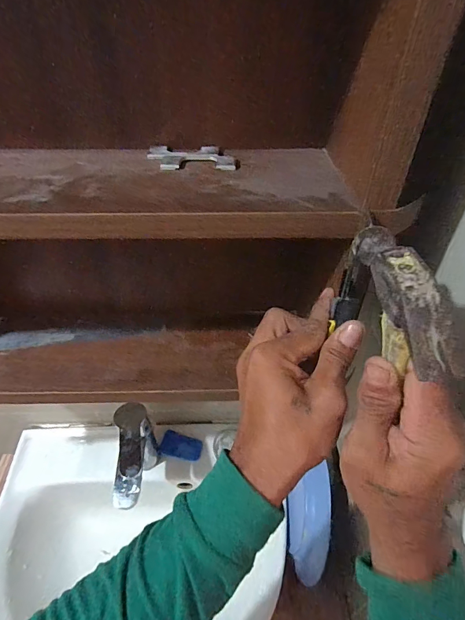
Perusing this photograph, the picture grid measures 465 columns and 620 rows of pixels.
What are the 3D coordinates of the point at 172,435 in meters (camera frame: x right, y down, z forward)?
(-0.111, 0.231, 0.681)

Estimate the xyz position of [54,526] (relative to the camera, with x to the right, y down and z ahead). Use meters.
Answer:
(-0.303, 0.368, 0.630)

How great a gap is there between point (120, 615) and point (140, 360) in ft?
0.788

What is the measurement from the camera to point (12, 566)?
578 millimetres

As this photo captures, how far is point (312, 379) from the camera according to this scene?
0.912 feet

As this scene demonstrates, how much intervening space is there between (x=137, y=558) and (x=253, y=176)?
29.6 centimetres

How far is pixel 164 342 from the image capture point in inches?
17.85

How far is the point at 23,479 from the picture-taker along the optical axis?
637 mm

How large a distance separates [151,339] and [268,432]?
0.777 ft

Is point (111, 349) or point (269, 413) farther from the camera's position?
point (111, 349)

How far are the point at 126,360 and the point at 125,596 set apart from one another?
234mm

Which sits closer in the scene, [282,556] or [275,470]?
[275,470]

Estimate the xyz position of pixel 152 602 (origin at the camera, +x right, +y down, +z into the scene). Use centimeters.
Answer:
(-5.1, 18.7, 23.7)

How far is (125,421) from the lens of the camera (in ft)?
1.802

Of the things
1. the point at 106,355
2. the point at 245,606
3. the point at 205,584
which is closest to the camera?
the point at 205,584

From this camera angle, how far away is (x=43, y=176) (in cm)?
30.4

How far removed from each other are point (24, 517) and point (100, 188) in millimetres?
593

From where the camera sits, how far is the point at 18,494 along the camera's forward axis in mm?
620

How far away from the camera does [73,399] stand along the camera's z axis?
1.290 ft

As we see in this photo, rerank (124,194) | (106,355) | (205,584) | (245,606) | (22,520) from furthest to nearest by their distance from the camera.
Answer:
(22,520) → (245,606) → (106,355) → (124,194) → (205,584)

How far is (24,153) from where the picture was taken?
341 millimetres

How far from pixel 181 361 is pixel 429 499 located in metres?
0.276

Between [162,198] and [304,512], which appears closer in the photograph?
[162,198]
